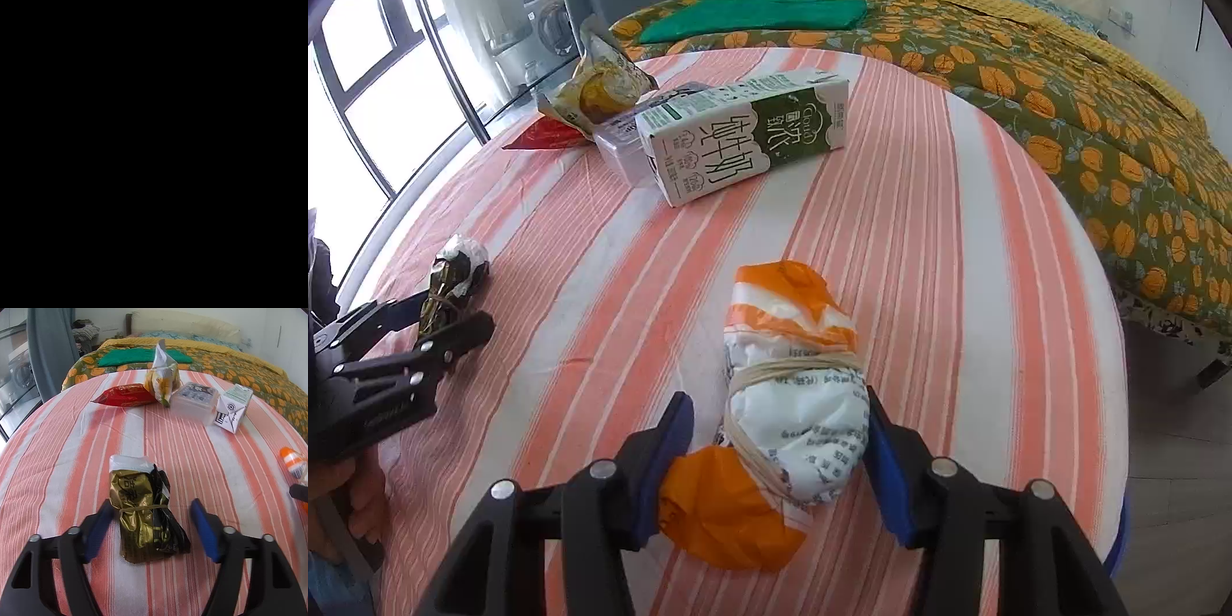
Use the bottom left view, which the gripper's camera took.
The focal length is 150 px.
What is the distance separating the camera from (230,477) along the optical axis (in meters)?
0.140

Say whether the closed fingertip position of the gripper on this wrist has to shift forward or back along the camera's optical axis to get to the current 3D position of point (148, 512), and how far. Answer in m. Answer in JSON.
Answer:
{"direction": "back", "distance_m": 0.037}

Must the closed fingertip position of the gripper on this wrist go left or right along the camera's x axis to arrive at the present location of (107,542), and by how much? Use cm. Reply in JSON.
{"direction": "left", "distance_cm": 3.6}

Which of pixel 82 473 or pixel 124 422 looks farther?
pixel 124 422

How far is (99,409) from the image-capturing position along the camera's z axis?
21.9 centimetres

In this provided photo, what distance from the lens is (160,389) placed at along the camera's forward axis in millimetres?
168

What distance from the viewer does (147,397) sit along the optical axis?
211 mm

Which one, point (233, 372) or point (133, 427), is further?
point (233, 372)

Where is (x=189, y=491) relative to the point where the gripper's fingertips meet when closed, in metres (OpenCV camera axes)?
(0.034, -0.012, 0.001)

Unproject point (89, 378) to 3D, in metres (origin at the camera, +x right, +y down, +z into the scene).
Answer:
(-0.200, -0.263, 0.366)

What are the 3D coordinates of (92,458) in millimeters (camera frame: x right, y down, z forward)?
(-69, -4, 153)

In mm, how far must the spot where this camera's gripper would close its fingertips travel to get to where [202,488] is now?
50

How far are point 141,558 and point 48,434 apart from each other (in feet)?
0.712

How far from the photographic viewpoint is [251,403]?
272mm

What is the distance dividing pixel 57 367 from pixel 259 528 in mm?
1837

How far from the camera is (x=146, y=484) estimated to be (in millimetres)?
100

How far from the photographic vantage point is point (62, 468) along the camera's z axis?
5.63 inches

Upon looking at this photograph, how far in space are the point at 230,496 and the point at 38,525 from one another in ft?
0.638

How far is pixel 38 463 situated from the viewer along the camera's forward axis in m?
0.148

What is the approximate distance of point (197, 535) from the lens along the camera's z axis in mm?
104

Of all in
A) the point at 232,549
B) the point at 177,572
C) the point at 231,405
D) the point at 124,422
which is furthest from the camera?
the point at 124,422

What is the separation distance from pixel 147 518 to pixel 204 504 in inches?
2.34

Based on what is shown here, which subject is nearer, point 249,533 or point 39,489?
point 249,533

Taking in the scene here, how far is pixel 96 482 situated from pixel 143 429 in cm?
9.2

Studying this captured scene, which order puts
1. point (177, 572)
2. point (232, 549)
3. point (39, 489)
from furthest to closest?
point (39, 489), point (177, 572), point (232, 549)

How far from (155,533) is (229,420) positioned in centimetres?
16.9

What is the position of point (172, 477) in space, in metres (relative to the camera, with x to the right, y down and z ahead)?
(0.018, 0.015, 0.140)
